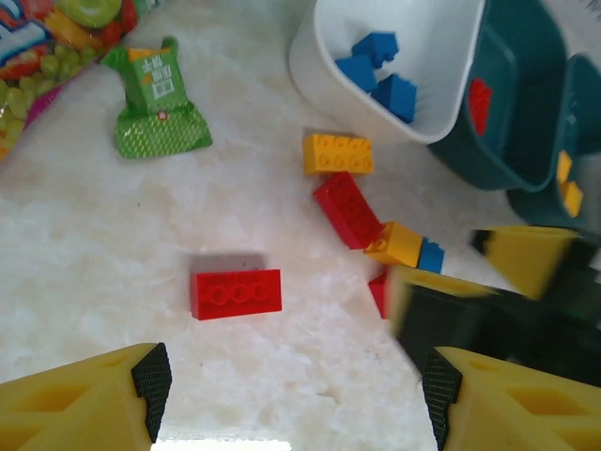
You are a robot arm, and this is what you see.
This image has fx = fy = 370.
distance from camera to the spot at pixel 418,166?
a) 24.0 cm b) 40.2 cm
b)
The yellow brick seen at 337,154 — depth?
a) 17.2 cm b) 9.1 cm c) 4.8 cm d) 32.5 cm
d)
Between the spot at pixel 577,99 and the spot at pixel 48,315, which is further from where the shot was taken?
a) the spot at pixel 48,315 b) the spot at pixel 577,99
b)
Can you estimate how far the spot at pixel 577,99 is from the yellow brick seen at 337,154?
a) 46.2 cm b) 94.0 cm
a)
I'd like the distance from the camera to the spot at pixel 42,269.
a) 68.7 cm b) 119.6 cm c) 22.6 cm d) 39.4 cm
c)
